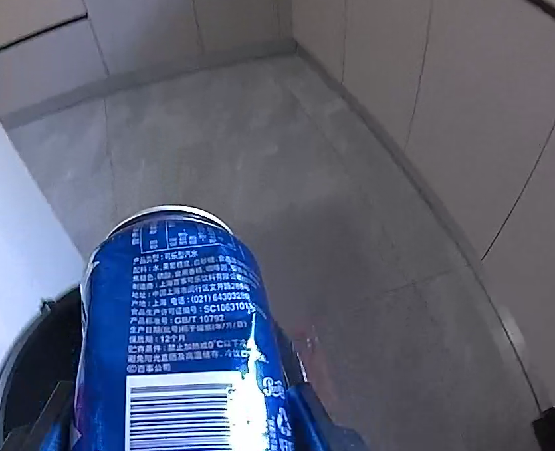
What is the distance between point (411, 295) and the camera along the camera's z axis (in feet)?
3.39

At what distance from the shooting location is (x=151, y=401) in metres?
0.07

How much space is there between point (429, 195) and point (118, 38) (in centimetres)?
129.7

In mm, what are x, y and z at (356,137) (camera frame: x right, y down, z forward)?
(289, -313, 1417)

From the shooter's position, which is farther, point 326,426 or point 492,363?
point 492,363

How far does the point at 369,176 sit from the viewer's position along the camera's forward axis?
1.30 metres

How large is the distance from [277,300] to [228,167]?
0.51 metres

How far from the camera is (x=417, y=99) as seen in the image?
1.06m

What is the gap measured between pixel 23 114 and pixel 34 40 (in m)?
0.38

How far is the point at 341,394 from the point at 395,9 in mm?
986

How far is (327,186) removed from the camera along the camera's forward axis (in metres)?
1.27

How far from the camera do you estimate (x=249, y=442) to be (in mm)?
76

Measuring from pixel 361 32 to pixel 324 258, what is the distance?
73.0 centimetres

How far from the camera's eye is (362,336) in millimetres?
962

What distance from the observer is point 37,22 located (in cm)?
122.6

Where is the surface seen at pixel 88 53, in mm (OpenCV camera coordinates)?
(-733, -743, 1458)

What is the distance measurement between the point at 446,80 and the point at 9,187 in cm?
97.2

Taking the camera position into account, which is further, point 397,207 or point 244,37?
point 244,37

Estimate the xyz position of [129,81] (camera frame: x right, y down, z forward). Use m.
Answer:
(-0.611, -0.652, 1.638)

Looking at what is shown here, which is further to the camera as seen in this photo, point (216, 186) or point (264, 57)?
point (264, 57)

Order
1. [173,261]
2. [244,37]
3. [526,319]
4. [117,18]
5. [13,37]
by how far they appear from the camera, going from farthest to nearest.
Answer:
[244,37]
[117,18]
[13,37]
[526,319]
[173,261]

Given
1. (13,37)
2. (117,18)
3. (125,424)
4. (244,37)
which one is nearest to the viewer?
(125,424)

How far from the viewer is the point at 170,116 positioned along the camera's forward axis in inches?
59.73
